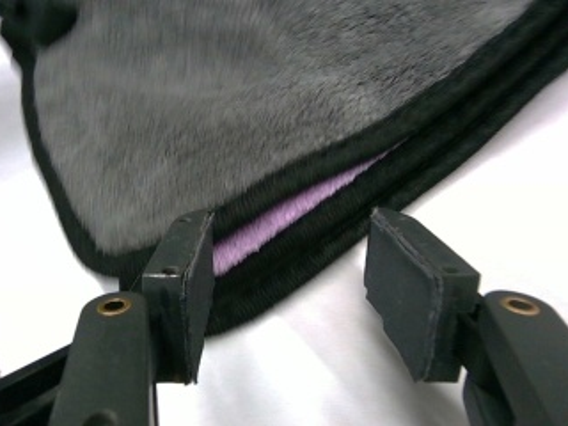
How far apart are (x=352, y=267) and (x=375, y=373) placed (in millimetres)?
32

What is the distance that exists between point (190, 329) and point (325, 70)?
0.111m

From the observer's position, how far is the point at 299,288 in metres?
0.125

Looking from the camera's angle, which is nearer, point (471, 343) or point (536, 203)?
point (471, 343)

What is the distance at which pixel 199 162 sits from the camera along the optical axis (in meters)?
0.132

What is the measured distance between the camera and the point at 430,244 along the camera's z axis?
7.6cm

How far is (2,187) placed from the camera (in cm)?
18.8

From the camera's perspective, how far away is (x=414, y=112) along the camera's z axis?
12.8cm

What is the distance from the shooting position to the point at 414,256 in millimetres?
73

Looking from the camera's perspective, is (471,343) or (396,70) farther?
(396,70)

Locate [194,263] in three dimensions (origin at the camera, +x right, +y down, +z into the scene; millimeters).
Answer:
(-17, 9, 70)

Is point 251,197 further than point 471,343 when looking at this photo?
Yes

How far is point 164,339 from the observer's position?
0.217 ft

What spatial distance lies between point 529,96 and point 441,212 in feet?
0.178

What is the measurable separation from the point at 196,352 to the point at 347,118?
0.090m

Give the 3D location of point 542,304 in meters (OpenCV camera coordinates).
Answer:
(0.041, 0.015, 0.064)

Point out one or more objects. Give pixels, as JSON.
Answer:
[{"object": "towel", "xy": [236, 114]}]

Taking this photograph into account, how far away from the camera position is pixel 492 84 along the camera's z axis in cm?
13.8
